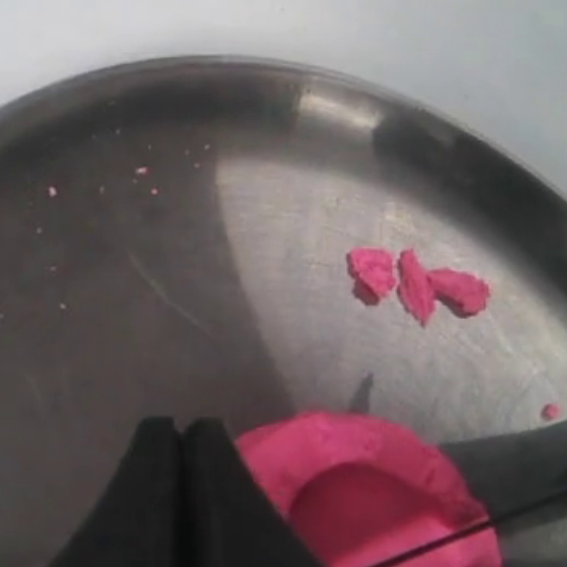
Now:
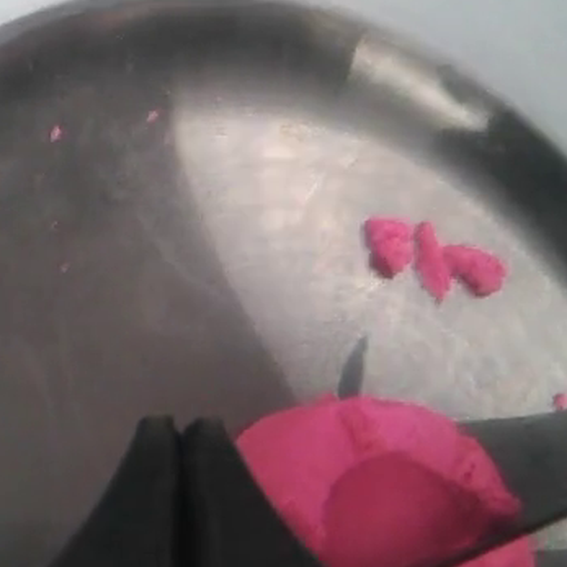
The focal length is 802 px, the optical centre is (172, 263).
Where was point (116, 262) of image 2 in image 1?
[110, 299]
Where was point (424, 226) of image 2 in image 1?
[405, 254]
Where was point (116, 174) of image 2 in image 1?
[109, 222]
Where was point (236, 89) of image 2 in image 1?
[219, 142]
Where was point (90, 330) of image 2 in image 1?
[86, 360]
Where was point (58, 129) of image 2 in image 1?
[53, 188]
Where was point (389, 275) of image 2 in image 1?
[372, 300]
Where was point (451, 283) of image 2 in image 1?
[435, 305]
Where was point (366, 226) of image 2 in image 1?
[349, 257]
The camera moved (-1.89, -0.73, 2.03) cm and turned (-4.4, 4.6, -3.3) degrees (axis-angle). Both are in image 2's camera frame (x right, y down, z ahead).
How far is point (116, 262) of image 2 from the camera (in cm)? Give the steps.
Match in image 1: (110, 299)
Lens distortion: small
Without the rotation = (110, 299) rotated by (4.4, -4.6, 3.3) degrees = (45, 232)
Shift in x = 45 − 116 = -71 px
Pixels from centre = 45 − 172 = -127 px
Depth = (focal length × move right − pixels from centre × move ahead) / shift = (802 × (-1.89) − (-127) × 2.03) / (-71) = (-1515.78 − (-257.81)) / (-71) = -1257.97 / (-71) = 17.7 cm
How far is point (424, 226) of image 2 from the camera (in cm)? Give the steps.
Match in image 1: (405, 254)
Lens distortion: small
Without the rotation = (405, 254) rotated by (4.4, -4.6, 3.3) degrees = (339, 204)
Shift in x = 339 − 424 = -85 px
Pixels from centre = 339 − 172 = 167 px
Depth = (focal length × move right − pixels from centre × move ahead) / shift = (802 × (-1.89) − 167 × 2.03) / (-85) = (-1515.78 − 339.01) / (-85) = -1854.79 / (-85) = 21.8 cm
